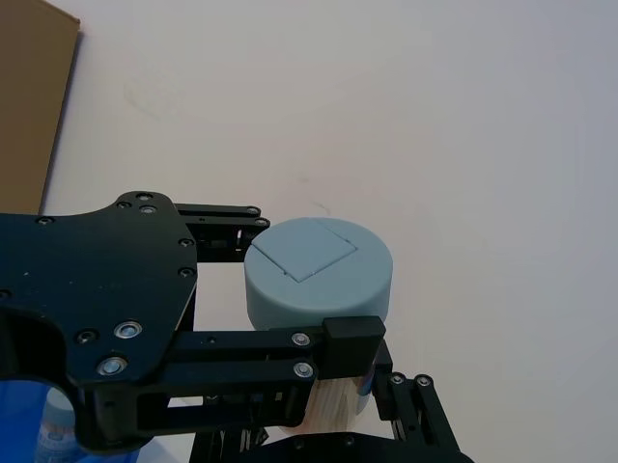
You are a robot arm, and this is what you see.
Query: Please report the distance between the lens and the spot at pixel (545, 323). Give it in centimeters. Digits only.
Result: 35.1
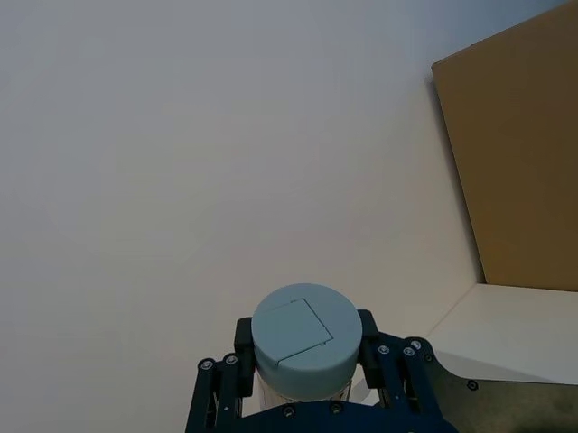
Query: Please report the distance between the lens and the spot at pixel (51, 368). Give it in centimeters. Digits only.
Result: 35.3
